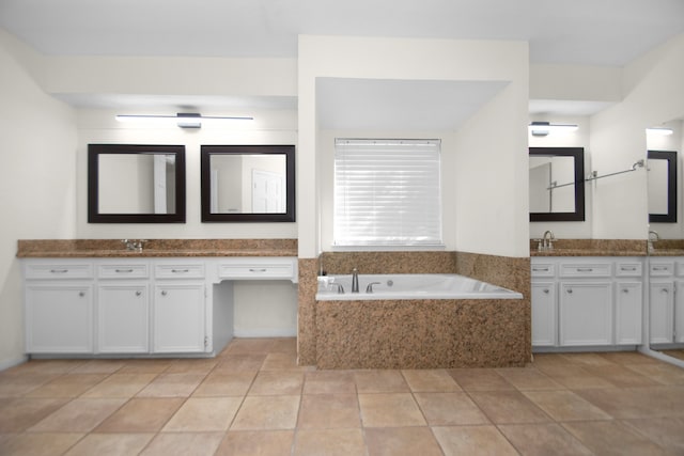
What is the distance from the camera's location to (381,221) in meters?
3.94

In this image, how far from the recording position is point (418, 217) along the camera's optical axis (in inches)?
156

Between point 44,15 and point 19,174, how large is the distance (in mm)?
1241

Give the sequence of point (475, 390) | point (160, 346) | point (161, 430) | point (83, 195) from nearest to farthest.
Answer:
point (161, 430), point (475, 390), point (160, 346), point (83, 195)

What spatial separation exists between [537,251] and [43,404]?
12.4 ft

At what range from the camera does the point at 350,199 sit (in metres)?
3.93

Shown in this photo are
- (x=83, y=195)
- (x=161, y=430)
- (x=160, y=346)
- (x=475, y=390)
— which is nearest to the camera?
(x=161, y=430)

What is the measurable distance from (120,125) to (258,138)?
4.46 ft

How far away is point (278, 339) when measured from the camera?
141 inches

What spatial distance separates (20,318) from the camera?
114 inches

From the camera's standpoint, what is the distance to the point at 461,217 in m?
3.85

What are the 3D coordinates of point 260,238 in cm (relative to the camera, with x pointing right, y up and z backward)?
(-83, -11, -361)

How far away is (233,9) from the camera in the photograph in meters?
2.47

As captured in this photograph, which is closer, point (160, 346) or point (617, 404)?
point (617, 404)

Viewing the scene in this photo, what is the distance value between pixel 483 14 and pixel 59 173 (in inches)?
151

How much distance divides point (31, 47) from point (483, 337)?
4.34 meters

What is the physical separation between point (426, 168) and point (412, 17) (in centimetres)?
172

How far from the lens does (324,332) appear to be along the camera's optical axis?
2699mm

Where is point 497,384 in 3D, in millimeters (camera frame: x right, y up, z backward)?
(1064, -1074, -2432)

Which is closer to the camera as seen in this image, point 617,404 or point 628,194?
point 617,404

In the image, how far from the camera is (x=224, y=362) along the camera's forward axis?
2.94m

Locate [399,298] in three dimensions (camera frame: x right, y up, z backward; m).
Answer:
(0.44, -0.54, -2.71)

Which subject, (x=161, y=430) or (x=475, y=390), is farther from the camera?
(x=475, y=390)
